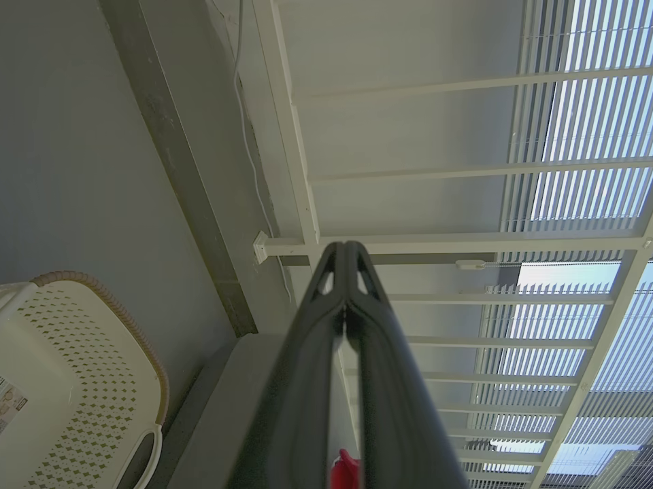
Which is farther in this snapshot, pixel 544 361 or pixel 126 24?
pixel 544 361

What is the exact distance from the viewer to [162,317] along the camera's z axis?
0.688 m

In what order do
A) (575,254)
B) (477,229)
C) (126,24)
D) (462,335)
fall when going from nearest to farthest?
1. (126,24)
2. (575,254)
3. (477,229)
4. (462,335)

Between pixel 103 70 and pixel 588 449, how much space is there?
2328 millimetres

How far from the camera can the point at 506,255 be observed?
38.22 inches

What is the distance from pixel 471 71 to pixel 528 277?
62.9 centimetres

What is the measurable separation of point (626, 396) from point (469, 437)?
0.667 meters

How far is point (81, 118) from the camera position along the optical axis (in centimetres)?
51.1

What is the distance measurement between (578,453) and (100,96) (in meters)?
2.318

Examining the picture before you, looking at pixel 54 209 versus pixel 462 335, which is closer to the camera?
pixel 54 209

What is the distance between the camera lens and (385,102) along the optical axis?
91.7 cm

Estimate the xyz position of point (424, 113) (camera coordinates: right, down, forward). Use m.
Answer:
(0.275, -0.372, 0.916)

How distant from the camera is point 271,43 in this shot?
0.648 meters

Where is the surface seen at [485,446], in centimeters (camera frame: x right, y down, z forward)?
(71.0, 90.7, 147.3)

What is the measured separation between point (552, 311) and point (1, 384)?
4.120ft

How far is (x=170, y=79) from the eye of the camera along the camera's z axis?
23.69 inches

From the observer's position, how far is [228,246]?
0.810 metres

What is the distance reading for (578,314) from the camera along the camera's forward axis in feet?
3.265

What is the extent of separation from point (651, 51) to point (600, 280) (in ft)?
2.057

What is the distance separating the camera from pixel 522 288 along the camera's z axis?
3.354 ft

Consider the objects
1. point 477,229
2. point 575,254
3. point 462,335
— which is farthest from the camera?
point 462,335

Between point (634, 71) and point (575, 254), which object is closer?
point (634, 71)

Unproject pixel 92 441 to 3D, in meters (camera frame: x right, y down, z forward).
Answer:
(-0.322, 0.272, 0.454)
